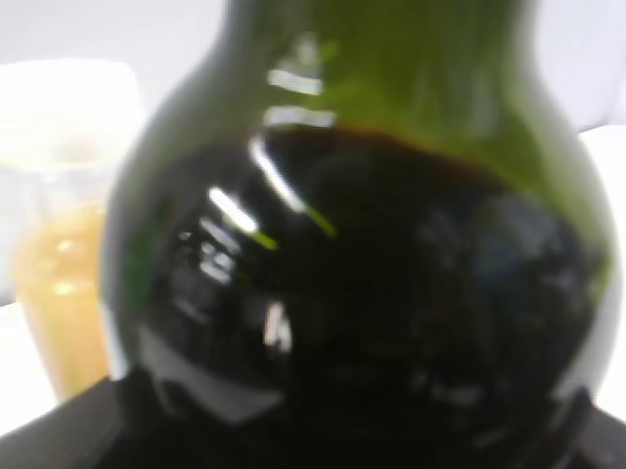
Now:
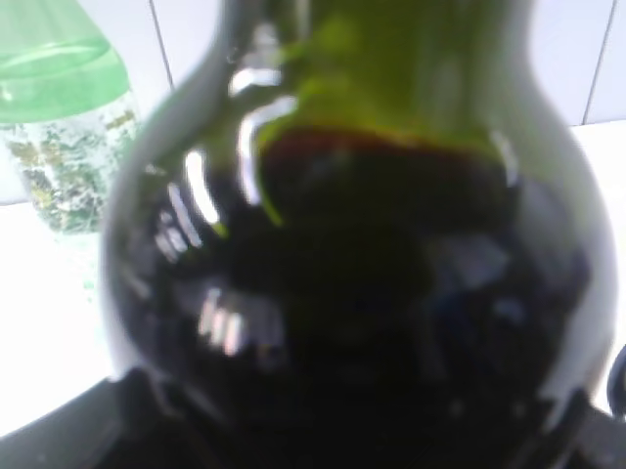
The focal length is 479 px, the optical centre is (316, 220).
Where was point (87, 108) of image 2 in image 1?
out of view
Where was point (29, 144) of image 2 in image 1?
out of view
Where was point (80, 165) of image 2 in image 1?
out of view
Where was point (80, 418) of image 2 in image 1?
on the gripper
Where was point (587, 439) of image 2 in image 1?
on the gripper
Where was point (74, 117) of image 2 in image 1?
out of view
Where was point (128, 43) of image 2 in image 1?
out of view
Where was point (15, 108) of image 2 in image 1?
out of view
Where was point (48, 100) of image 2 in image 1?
out of view
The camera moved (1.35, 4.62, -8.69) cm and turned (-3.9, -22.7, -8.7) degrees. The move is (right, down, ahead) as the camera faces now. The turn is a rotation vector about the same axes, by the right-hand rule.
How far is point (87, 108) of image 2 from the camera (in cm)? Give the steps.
Match in image 1: out of view, so can't triangulate
Estimated depth ~ 22.6 cm
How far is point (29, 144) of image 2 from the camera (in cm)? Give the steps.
Match in image 1: out of view, so can't triangulate
Estimated depth ~ 22.1 cm
